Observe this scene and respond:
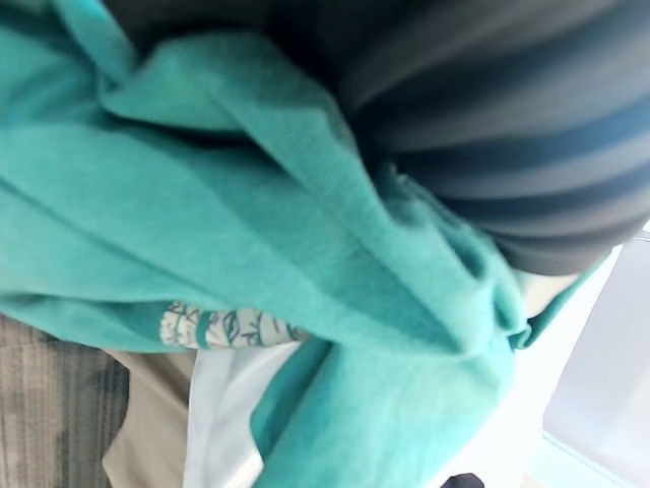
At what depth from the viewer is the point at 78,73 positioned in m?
0.071

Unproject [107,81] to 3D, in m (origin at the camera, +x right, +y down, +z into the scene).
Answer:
(-0.050, -0.038, 0.068)

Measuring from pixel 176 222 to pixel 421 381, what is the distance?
0.267ft

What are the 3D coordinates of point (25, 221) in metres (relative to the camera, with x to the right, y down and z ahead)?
(-0.087, -0.009, 0.087)

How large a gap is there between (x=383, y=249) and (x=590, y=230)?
0.053m

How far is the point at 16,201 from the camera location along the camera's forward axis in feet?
0.276

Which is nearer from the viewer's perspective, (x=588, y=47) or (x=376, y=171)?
(x=588, y=47)

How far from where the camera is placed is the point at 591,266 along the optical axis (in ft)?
0.294

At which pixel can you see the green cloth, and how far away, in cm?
[253,234], 7.5 cm

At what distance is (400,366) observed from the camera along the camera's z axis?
0.087m

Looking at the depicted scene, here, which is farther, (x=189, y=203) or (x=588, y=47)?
(x=189, y=203)

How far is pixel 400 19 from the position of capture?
0.160 ft

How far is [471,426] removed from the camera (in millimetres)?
103

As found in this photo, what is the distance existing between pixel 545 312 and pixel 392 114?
9.5 centimetres

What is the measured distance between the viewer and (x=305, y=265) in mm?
76

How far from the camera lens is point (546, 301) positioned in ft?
0.344

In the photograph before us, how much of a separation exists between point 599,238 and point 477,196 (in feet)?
0.116
